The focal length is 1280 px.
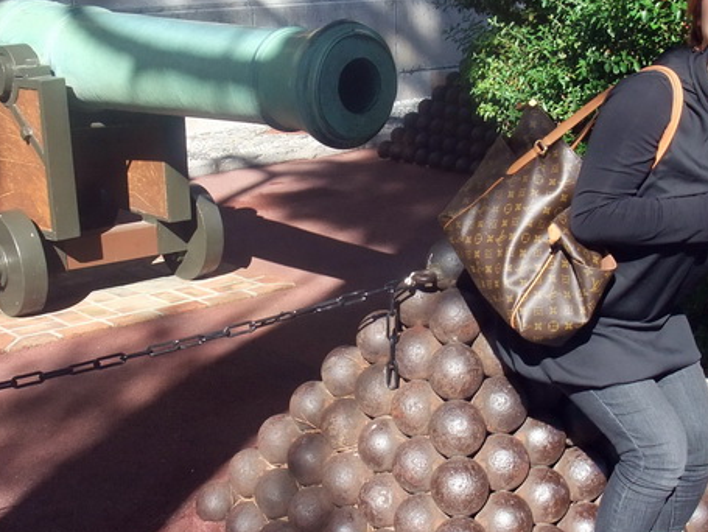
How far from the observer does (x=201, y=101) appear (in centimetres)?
505

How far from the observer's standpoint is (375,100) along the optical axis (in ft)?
15.2

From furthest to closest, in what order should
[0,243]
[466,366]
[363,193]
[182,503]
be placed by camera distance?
[363,193], [0,243], [182,503], [466,366]

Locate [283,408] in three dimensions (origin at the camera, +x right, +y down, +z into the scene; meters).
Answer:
(-0.27, 0.55, 4.95)

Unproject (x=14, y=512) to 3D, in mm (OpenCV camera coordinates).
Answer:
(-1083, 789, 4139)

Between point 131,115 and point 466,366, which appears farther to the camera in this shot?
point 131,115

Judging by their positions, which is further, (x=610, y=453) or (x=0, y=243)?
(x=0, y=243)

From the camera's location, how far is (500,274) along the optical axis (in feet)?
9.75

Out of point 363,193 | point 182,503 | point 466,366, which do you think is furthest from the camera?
point 363,193

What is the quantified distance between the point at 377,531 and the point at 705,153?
1349mm

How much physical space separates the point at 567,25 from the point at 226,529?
7.15 feet

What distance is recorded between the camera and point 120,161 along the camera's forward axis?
630 cm

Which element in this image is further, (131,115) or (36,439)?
(131,115)

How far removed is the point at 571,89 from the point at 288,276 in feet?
8.61

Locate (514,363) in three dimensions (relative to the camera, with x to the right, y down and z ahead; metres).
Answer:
(0.40, 0.24, 3.18)

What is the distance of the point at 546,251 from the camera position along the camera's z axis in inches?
116

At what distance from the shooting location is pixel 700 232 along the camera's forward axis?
9.11 feet

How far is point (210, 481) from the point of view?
4317 millimetres

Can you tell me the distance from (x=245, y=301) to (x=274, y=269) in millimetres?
619

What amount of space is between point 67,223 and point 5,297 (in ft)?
1.61

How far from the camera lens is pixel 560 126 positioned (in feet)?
10.1

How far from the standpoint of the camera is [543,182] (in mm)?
2994

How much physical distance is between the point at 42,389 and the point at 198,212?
1.57 m
